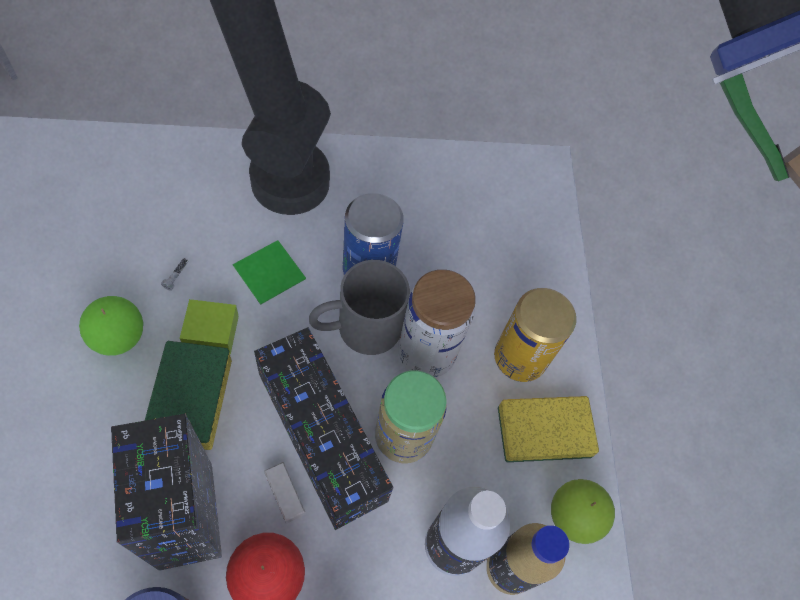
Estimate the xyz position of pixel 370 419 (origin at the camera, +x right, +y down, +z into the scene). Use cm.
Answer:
(-3.4, 13.6, 84.4)

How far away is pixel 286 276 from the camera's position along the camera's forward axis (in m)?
0.914

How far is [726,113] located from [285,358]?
1.652 metres

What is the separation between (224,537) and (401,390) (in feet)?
0.808

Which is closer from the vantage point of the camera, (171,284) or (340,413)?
(340,413)

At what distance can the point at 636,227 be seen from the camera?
178.5 cm

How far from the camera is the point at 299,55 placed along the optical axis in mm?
1940

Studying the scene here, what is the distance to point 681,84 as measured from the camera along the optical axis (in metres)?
2.017

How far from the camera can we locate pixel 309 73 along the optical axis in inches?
75.37

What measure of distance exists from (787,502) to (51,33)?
80.48 inches

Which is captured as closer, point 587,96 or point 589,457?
point 589,457

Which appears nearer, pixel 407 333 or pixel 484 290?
pixel 407 333

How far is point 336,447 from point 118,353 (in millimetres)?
275

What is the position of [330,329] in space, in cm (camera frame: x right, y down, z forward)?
(-8.1, 3.4, 86.4)

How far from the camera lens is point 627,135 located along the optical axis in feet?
6.286

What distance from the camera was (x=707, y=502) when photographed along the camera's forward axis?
1.490m

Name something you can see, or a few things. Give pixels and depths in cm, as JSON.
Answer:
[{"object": "bottle", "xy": [528, 558], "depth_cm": 65.9}, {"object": "can", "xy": [534, 334], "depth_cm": 77.6}]

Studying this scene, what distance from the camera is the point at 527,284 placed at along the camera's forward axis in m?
0.944
